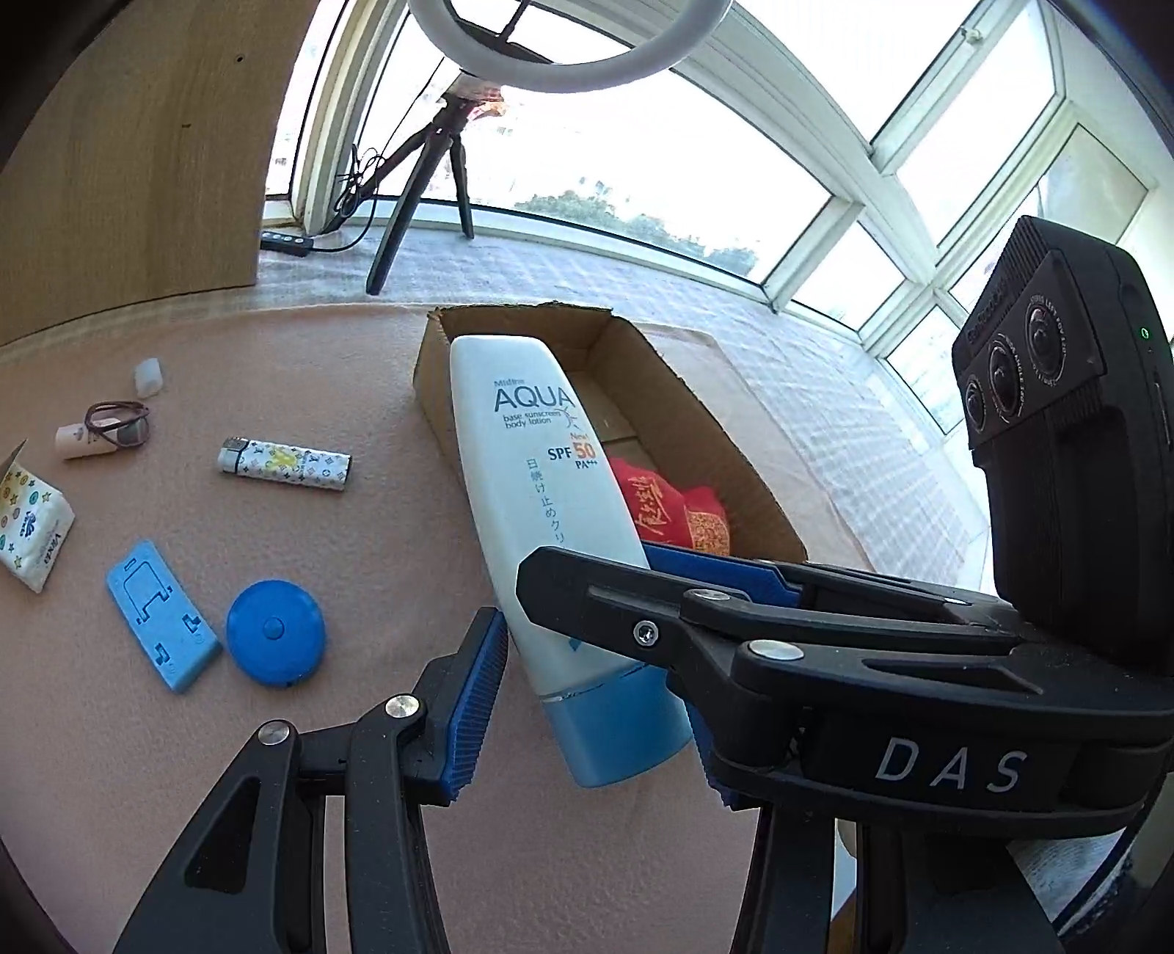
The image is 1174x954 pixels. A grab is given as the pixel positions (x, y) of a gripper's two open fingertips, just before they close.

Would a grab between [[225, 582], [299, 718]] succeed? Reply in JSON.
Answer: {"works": true}

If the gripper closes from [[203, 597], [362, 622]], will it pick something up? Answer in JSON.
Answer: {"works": true}

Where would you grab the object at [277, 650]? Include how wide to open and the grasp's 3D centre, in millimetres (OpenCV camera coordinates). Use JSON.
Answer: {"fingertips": [[219, 671], [338, 601]], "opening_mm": 73, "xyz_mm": [-145, 63, 167]}

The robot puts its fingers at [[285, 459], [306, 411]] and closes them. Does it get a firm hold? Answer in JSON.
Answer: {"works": false, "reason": "finger_hits_object"}

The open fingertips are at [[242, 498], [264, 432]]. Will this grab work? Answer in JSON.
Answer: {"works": true}

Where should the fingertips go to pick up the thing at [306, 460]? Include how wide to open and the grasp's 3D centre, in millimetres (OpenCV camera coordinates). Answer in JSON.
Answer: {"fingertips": [[273, 500], [292, 440]], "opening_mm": 43, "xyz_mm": [-174, -18, 214]}

